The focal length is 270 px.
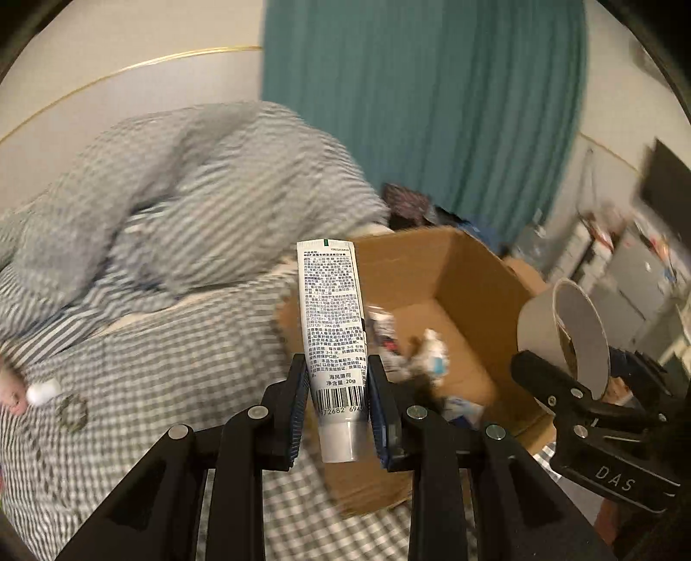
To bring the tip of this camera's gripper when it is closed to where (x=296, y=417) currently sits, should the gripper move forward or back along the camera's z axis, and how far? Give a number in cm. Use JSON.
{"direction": "back", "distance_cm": 4.5}

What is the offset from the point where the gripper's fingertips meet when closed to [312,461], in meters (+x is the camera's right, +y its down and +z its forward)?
(-0.027, 0.152, 0.125)

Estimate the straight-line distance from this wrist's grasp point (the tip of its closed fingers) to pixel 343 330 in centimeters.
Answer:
2.1

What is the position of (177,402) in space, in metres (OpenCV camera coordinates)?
(-0.215, 0.146, 0.293)

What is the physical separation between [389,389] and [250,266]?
37.8 centimetres

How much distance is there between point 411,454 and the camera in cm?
6.5

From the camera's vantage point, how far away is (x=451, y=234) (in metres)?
0.354

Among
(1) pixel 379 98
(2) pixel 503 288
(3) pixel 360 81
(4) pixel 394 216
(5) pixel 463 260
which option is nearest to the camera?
(2) pixel 503 288

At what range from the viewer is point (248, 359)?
1.155ft

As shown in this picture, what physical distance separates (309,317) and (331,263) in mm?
32

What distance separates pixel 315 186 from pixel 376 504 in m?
0.475

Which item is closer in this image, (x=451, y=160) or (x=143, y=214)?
(x=143, y=214)

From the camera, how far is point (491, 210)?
172.5cm

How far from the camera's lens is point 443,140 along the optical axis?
163.0 centimetres

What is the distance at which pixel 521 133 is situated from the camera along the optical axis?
1.239 meters

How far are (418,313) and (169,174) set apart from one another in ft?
1.532

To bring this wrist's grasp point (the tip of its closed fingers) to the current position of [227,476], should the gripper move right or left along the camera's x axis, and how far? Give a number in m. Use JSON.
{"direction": "left", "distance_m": 0.027}

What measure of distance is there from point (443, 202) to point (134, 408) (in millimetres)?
2378

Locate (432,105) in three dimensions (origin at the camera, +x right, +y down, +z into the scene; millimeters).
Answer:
(657, -1299, 1400)

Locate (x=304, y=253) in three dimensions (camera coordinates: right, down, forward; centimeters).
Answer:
(-1.7, -2.2, 13.7)

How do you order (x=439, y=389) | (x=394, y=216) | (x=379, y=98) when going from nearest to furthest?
1. (x=439, y=389)
2. (x=379, y=98)
3. (x=394, y=216)

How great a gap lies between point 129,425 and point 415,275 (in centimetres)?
47.5

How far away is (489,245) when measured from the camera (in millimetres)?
1493

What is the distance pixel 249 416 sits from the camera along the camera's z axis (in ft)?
0.247

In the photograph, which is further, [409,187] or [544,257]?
[409,187]

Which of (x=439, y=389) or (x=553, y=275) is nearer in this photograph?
(x=439, y=389)

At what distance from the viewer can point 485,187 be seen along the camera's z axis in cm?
170.6
